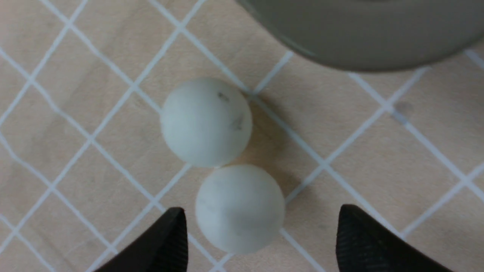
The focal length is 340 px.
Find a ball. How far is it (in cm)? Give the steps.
Position in the image: (239, 204)
Endpoints: (195, 209), (284, 209)
Size in pixels = 284 - 195 = 89 px
Actual size ≈ 3.7 cm
Depth = focal length × actual size / size in pixels = 340 × 3.7 / 89 = 14.1 cm
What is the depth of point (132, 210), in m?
0.179
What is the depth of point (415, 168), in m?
0.150
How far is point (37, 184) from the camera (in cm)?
18.8
